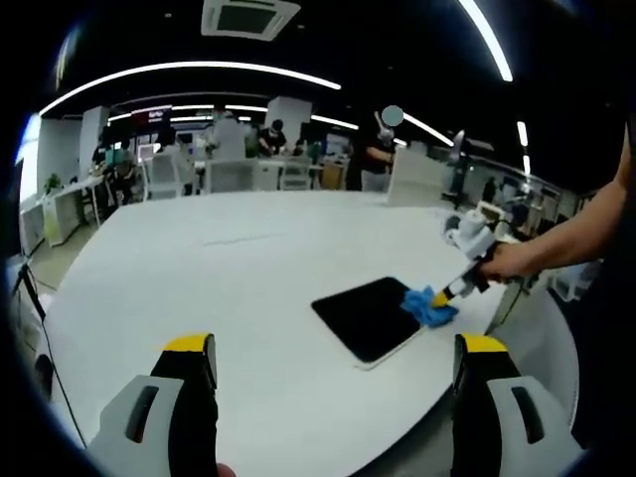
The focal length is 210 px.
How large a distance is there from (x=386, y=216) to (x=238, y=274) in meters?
0.801

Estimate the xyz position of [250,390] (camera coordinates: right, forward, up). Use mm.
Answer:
(-99, 204, -184)

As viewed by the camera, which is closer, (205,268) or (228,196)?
(205,268)

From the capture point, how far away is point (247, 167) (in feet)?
5.457

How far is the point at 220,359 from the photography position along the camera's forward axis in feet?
0.765

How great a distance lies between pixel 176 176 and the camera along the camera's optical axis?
1535 millimetres

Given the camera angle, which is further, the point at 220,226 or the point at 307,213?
the point at 307,213

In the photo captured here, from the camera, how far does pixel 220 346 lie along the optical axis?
0.832 ft

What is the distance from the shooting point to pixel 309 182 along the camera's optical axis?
3430mm

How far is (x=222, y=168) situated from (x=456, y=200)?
2.295 m

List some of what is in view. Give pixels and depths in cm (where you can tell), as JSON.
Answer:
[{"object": "dark rectangular mirror", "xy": [371, 313]}, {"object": "folded blue cleaning cloth", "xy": [426, 308], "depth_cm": 37.1}, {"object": "white table", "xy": [248, 287], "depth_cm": 39.1}]

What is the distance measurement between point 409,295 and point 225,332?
356 millimetres

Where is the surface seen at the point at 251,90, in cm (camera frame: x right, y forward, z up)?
(-203.0, 415.1, 394.8)

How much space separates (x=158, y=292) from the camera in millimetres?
307

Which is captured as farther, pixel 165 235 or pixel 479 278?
pixel 165 235

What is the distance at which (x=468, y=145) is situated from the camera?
4.577 meters

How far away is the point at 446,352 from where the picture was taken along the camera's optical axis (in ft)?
0.963

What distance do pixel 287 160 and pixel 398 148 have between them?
2.400 m
